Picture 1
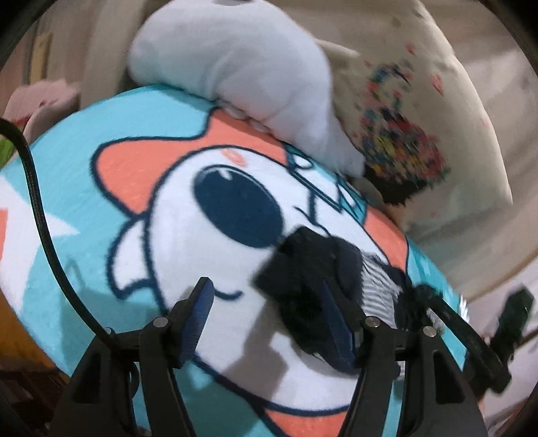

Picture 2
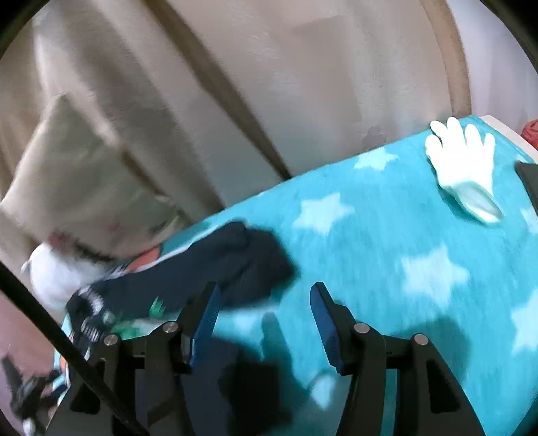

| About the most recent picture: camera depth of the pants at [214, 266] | 193 mm. |
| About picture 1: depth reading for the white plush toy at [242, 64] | 200 mm. |
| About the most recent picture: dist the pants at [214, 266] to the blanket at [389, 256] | 157 mm. |
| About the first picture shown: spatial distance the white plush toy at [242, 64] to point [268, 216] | 196 mm. |
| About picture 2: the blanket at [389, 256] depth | 148 mm. |
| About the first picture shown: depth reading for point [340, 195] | 302 mm. |
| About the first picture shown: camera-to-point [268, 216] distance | 208 mm. |
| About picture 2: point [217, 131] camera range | 216 mm. |
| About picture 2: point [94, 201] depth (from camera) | 196 mm. |
